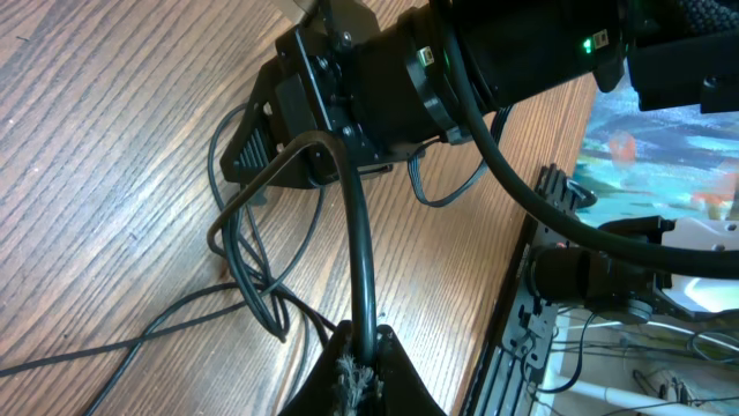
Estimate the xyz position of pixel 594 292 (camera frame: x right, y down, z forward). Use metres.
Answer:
(0.200, 0.076, 0.334)

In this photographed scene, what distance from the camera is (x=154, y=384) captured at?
267 mm

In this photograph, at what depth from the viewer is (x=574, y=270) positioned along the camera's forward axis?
36.4 centimetres

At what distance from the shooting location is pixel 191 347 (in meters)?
0.282

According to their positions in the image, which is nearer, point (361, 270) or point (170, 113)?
point (361, 270)

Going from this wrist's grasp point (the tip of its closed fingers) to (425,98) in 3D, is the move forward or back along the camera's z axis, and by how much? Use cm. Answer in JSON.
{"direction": "forward", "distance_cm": 6.6}

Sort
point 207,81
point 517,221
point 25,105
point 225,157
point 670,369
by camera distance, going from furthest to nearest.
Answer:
point 670,369, point 517,221, point 207,81, point 25,105, point 225,157

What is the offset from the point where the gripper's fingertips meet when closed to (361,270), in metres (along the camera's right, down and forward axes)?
(-0.001, -0.019, -0.006)

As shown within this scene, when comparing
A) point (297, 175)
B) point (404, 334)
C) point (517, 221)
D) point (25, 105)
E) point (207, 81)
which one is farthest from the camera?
point (517, 221)

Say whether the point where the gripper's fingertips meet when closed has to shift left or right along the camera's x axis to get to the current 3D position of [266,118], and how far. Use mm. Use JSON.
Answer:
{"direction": "left", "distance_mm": 53}

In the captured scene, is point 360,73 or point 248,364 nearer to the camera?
point 360,73

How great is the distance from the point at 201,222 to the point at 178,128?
0.256 ft

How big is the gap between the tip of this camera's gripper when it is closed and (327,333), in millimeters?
253

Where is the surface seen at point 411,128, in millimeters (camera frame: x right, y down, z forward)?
(19, -36, 171)

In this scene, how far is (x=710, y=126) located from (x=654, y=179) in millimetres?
199

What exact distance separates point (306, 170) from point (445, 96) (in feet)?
0.237

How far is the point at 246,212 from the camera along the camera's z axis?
1.040 feet

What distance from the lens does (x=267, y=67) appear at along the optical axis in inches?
7.09

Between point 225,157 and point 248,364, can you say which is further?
point 248,364

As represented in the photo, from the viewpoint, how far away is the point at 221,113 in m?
0.319

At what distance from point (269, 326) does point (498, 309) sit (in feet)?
0.877

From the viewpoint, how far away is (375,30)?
0.671ft

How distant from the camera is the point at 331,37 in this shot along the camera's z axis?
0.174 meters

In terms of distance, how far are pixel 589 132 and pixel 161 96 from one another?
0.961m

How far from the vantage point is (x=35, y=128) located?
25.8cm

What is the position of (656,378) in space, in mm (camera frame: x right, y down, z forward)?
(1593, 946, 2069)

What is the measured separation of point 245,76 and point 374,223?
0.180 m
